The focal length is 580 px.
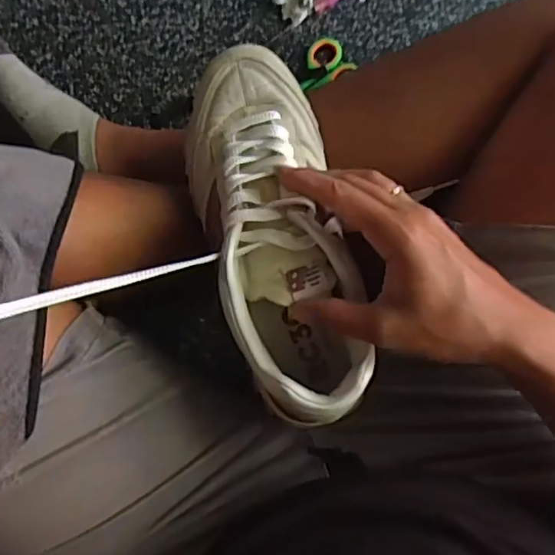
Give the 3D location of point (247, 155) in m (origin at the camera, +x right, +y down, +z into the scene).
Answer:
(-0.022, -0.088, 0.412)

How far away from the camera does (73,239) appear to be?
39.2 centimetres

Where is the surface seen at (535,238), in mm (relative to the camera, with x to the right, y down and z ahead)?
(173, -28, 406)

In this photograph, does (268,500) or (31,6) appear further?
(31,6)

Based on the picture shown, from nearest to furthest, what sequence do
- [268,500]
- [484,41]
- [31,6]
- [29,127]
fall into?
[268,500]
[484,41]
[29,127]
[31,6]

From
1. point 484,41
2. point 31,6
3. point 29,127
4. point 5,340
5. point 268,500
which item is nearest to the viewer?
point 5,340

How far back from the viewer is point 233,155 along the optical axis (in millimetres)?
413

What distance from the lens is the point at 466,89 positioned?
1.407 feet

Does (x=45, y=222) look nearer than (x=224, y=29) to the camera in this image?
Yes

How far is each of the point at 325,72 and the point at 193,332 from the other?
28.8 cm

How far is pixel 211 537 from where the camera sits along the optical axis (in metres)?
0.360

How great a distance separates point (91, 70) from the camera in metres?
0.574

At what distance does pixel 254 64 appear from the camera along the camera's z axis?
435 mm

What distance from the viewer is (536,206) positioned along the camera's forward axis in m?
0.412

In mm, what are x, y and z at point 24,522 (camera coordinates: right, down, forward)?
(-158, 151, 359)

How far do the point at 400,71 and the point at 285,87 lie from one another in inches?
3.54

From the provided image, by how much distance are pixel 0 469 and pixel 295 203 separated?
0.247 m

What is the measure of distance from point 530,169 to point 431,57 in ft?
0.363

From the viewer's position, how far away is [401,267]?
0.342 m

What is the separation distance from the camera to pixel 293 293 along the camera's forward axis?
1.249 feet

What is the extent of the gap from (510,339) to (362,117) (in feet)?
0.672

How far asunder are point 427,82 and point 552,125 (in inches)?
3.64

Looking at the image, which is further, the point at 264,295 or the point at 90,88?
the point at 90,88
